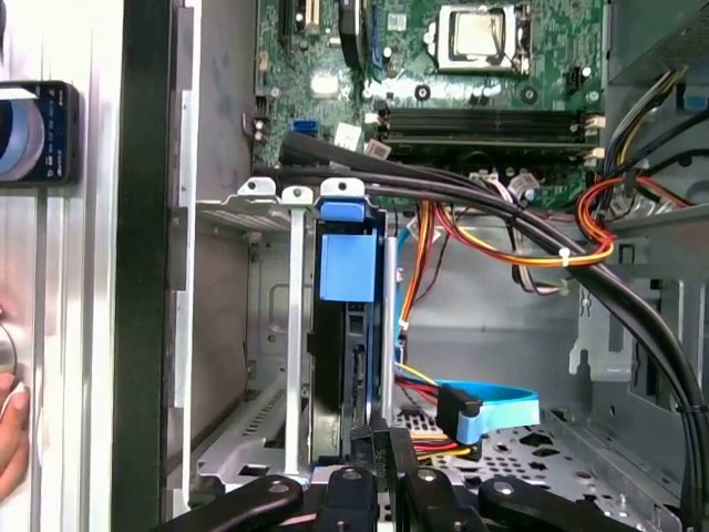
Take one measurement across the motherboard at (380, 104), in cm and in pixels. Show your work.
Real size ≈ 24.2 cm
Edge pixels: (256, 104), (603, 104)
Apparent size = 603 − 256 = 347 px
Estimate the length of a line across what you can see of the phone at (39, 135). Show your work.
Real size ≈ 7.8 cm
Edge pixels: (39, 81), (39, 185)
Apparent size = 185 − 81 = 104 px
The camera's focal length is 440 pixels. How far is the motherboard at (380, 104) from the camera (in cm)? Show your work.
Depth = focal length × real size ÷ apparent size = 440 × 24.2 ÷ 347 = 30.7 cm
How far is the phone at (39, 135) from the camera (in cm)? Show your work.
Depth = focal length × real size ÷ apparent size = 440 × 7.8 ÷ 104 = 33.0 cm
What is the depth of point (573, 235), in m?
0.31
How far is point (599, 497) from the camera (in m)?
0.21
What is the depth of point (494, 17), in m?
0.30
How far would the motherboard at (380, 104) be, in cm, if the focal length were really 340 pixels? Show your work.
Depth = focal length × real size ÷ apparent size = 340 × 24.2 ÷ 347 = 23.7 cm
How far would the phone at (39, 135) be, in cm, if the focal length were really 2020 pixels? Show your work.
Depth = focal length × real size ÷ apparent size = 2020 × 7.8 ÷ 104 = 151.5 cm
